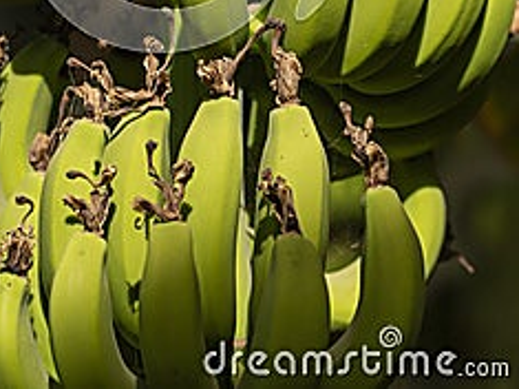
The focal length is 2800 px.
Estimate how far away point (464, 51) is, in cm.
162.1
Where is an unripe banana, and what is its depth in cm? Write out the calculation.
Location: (215, 197)
Opposite edges: (215, 60), (215, 343)
Size in the image = 343 - 60 = 283 px
True size ~ 15.0 cm
Depth = focal length * true size / size in the image = 2800 * 15.0 / 283 = 148.4 cm
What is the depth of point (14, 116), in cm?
163.9
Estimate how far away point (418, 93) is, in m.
1.627
